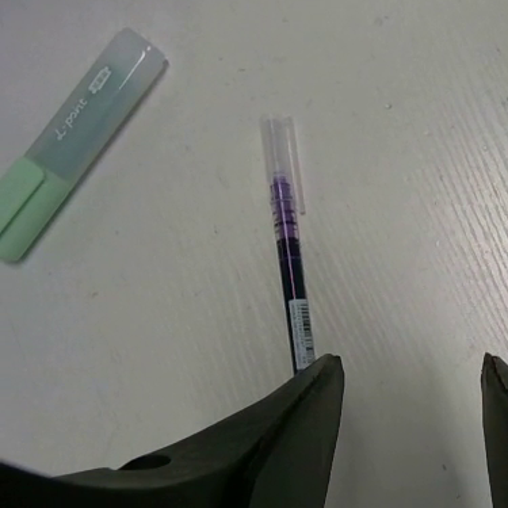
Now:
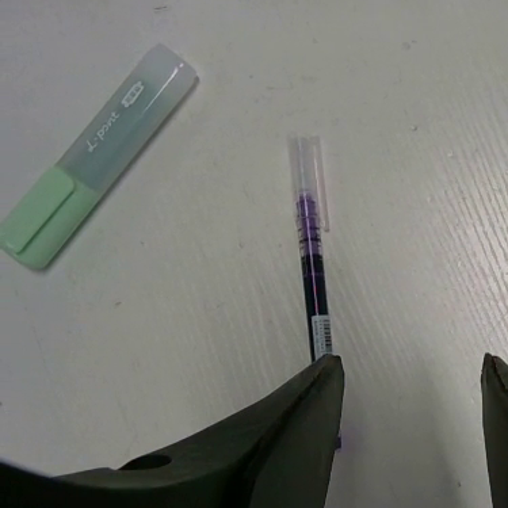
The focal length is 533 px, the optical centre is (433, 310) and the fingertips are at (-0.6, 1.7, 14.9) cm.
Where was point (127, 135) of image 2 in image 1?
[97, 122]
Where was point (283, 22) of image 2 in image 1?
[252, 1]
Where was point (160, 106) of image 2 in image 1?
[129, 91]
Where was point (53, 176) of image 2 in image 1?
[22, 167]
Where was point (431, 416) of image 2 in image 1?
[417, 401]
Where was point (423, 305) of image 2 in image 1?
[402, 286]
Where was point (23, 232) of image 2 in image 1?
out of view
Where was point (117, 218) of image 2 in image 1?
[90, 208]
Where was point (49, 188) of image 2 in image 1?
[19, 179]
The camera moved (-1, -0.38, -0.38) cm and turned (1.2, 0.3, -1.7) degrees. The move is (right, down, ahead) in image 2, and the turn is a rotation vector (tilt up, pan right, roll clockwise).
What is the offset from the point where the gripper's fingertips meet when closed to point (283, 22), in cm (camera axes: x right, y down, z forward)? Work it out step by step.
Match in image 1: (252, 1)
Lens distortion: small
With the camera's turn undone = (252, 1) rotated by (-1.2, -0.3, 1.7) degrees = (260, 10)
Parallax in x = 260 - 283 = -23 px
Pixels from centre = 260 - 433 = -173 px
Depth = (focal length * move right - pixels from centre * move ahead) / parallax = (533 * (-1) - (-173) * (-0.38)) / (-23) = (-533 - 65.74) / (-23) = -598.74 / (-23) = 26.0 cm
Right of the camera ≈ -7.4 cm
Down from the camera ≈ -14.2 cm
From the fingertips = (right, down, depth) - fingertips = (-7.4, -14.2, 26.0) - (-0.6, 1.7, 14.9) = (-6.8, -15.9, 11.1) cm
Between the fingers? no
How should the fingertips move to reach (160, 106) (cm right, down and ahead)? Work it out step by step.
Match in image 1: (129, 91)
Lens distortion: small
With the camera's turn undone = (129, 91) rotated by (-1.2, -0.3, 1.7) degrees = (134, 94)
Parallax in x = 134 - 160 = -26 px
Pixels from centre = 134 - 433 = -299 px
Depth = (focal length * move right - pixels from centre * move ahead) / parallax = (533 * (-1) - (-299) * (-0.38)) / (-26) = (-533 - 113.62) / (-26) = -646.62 / (-26) = 24.9 cm
Right of the camera ≈ -13.0 cm
Down from the camera ≈ -9.7 cm
From the fingertips = (right, down, depth) - fingertips = (-13.0, -9.7, 24.9) - (-0.6, 1.7, 14.9) = (-12.4, -11.4, 10.0) cm
Between the fingers? no
